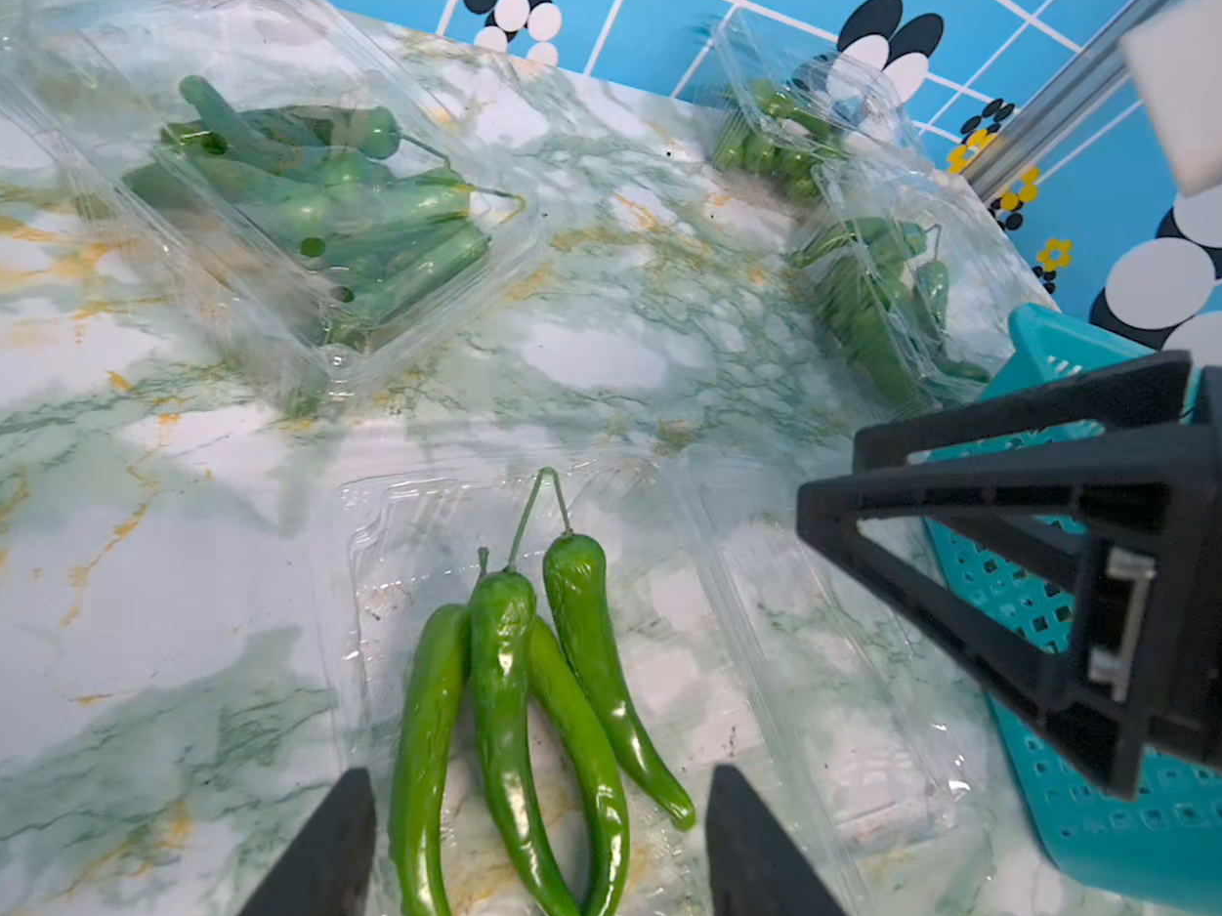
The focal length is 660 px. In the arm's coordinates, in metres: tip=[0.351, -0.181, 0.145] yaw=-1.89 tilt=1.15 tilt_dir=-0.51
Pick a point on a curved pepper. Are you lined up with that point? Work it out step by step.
Curved pepper: pixel (435, 687)
Where the gripper would land if lowered straight down: (348, 879)
Error right in the picture ≈ 0.015 m
Error up in the picture ≈ 0.047 m
Picture right, in the arm's axes = (cos(yaw), sin(yaw)) = (cos(-1.89), sin(-1.89)) = (-0.314, -0.949)
Picture up, in the arm's axes = (-sin(yaw), cos(yaw)) = (0.949, -0.314)
Move = error right · picture right + error up · picture up = 0.015 · (-0.314, -0.949) + 0.047 · (0.949, -0.314) = (0.040, -0.029) m
Target = tip + move = (0.351, -0.181) + (0.040, -0.029) = (0.391, -0.210) m
Distance to move = √(0.040² + (-0.029)²) = 0.049 m
Lined up (within 0.02 m)? 0.049 ≥ 0.02, so no
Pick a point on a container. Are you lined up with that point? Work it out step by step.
Container: pixel (312, 224)
Where the gripper would land if lowered straight down: (348, 879)
Error right in the picture ≈ -0.055 m
Error up in the picture ≈ 0.175 m
Picture right, in the arm's axes = (cos(yaw), sin(yaw)) = (cos(-1.89), sin(-1.89)) = (-0.314, -0.949)
Picture up, in the arm's axes = (-sin(yaw), cos(yaw)) = (0.949, -0.314)
Move = error right · picture right + error up · picture up = -0.055 · (-0.314, -0.949) + 0.175 · (0.949, -0.314) = (0.183, -0.003) m
Target = tip + move = (0.351, -0.181) + (0.183, -0.003) = (0.534, -0.184) m
Distance to move = √(0.183² + (-0.003)²) = 0.183 m
Lined up (within 0.02 m)? 0.183 ≥ 0.02, so no
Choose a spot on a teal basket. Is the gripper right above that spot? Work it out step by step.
Teal basket: pixel (1171, 850)
Where the gripper would land if lowered straight down: (348, 879)
Error right in the picture ≈ 0.292 m
Error up in the picture ≈ 0.011 m
Picture right, in the arm's axes = (cos(yaw), sin(yaw)) = (cos(-1.89), sin(-1.89)) = (-0.314, -0.949)
Picture up, in the arm's axes = (-sin(yaw), cos(yaw)) = (0.949, -0.314)
Move = error right · picture right + error up · picture up = 0.292 · (-0.314, -0.949) + 0.011 · (0.949, -0.314) = (-0.081, -0.281) m
Target = tip + move = (0.351, -0.181) + (-0.081, -0.281) = (0.270, -0.462) m
Distance to move = √((-0.081)² + (-0.281)²) = 0.292 m
Lined up (within 0.02 m)? 0.292 ≥ 0.02, so no
